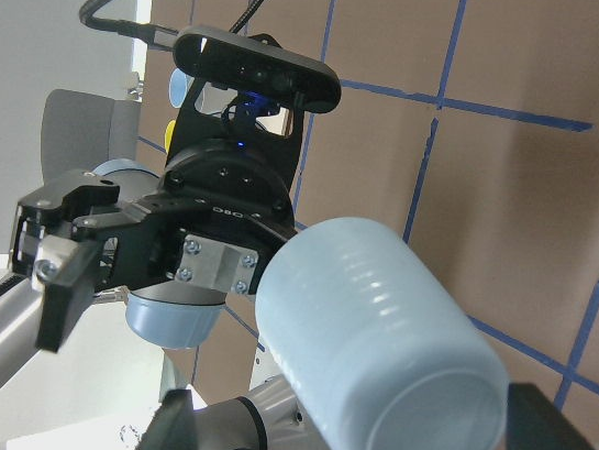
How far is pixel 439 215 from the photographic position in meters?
0.634

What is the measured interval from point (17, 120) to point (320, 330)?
2360 mm

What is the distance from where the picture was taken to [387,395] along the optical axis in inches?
6.47

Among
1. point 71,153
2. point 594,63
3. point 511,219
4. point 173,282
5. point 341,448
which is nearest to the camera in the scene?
point 341,448

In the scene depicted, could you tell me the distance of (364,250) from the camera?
0.693 ft

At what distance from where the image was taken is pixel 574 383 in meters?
0.512

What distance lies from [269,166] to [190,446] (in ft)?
0.533

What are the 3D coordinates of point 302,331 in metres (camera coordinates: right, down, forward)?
(0.001, 0.040, 0.194)

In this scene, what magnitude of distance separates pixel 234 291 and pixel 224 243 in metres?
0.022

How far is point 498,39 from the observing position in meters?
0.561

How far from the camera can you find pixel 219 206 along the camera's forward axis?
9.97 inches

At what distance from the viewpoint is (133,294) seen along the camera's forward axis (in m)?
0.356

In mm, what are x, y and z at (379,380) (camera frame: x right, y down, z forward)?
(26, 50, 165)

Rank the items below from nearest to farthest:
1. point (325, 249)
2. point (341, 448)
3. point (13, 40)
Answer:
point (341, 448)
point (325, 249)
point (13, 40)

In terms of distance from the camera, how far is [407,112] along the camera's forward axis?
2.188 feet

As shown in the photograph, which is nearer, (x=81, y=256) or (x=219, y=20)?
(x=81, y=256)

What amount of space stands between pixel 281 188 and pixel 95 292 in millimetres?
110

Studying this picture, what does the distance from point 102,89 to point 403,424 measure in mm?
2414

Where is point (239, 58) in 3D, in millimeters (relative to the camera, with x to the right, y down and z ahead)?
(-31, -85, 262)

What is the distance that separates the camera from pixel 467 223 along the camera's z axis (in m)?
0.602

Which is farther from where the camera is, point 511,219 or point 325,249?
point 511,219

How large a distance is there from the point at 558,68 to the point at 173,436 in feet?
1.731
